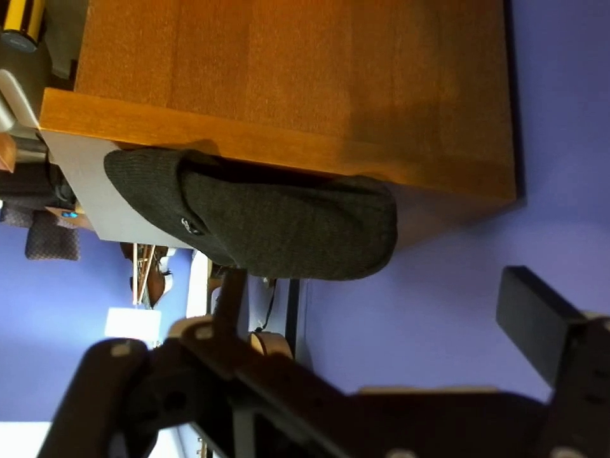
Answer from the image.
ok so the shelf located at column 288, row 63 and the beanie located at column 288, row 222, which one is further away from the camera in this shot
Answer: The shelf
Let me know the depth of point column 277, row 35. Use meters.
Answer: 0.398 m
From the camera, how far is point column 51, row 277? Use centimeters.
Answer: 453.1 cm
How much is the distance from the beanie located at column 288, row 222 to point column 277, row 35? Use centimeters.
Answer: 18.1 cm
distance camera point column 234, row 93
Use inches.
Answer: 14.5 in
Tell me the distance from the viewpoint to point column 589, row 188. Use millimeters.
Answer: 375 mm
